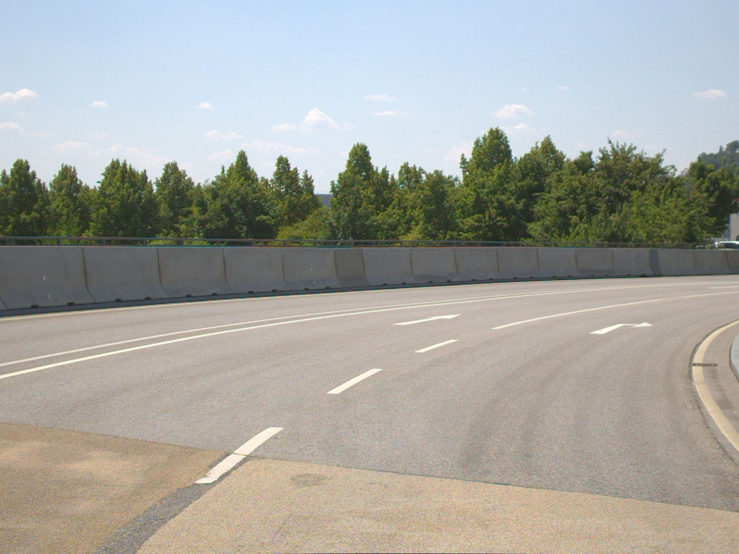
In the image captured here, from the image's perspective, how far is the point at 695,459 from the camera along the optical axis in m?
11.9

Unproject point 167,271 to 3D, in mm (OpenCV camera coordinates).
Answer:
(-4334, -117, 34055)

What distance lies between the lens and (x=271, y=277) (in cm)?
3942

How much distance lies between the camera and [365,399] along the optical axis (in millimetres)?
15613

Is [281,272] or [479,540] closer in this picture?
[479,540]

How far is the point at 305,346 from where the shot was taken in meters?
22.3

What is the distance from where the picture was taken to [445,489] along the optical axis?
33.4ft

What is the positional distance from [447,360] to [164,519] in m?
12.2

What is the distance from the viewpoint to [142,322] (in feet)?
88.0

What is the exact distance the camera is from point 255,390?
16335 mm

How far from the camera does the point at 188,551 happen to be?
797 centimetres

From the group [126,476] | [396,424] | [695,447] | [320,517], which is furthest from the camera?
[396,424]

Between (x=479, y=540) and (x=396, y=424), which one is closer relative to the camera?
(x=479, y=540)

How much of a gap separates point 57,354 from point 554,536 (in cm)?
1232

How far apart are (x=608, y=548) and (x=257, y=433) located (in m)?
5.03

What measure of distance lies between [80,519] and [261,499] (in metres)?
1.25

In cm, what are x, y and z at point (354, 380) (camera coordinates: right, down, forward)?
(-16, 115, 1759)

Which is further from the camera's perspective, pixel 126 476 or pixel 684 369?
pixel 684 369

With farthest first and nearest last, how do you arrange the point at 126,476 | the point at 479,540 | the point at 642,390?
the point at 642,390
the point at 126,476
the point at 479,540

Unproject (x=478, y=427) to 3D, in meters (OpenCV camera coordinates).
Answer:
(0.94, 1.29, 13.68)

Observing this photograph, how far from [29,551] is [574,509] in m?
3.33

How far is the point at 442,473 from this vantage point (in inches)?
429

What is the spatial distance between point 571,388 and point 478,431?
4318mm
